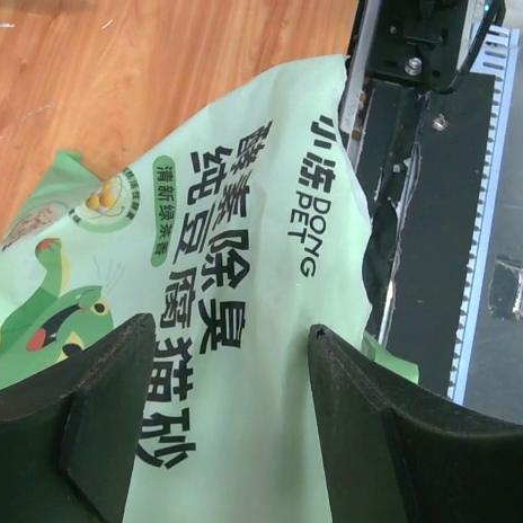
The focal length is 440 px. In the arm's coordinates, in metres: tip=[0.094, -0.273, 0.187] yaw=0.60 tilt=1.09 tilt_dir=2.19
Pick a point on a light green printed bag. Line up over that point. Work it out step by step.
Light green printed bag: pixel (230, 233)
Where the gripper would land: (231, 334)
Error right in the picture ≈ -0.001 m
Error up in the picture ≈ 0.039 m
Picture right, in the arm's axes = (cos(yaw), sin(yaw)) = (cos(0.60), sin(0.60)) = (0.825, 0.565)
Picture up, in the arm's axes = (-sin(yaw), cos(yaw)) = (-0.565, 0.825)
Move = error right * picture right + error up * picture up = -0.001 * (0.825, 0.565) + 0.039 * (-0.565, 0.825) = (-0.023, 0.032) m
New position = tip + move = (0.094, -0.273) + (-0.023, 0.032) = (0.071, -0.241) m
Length of the move = sqrt((-0.023)^2 + 0.032^2) = 0.039 m
Lined up to begin with (within 0.02 m)? 0.039 >= 0.02, so no
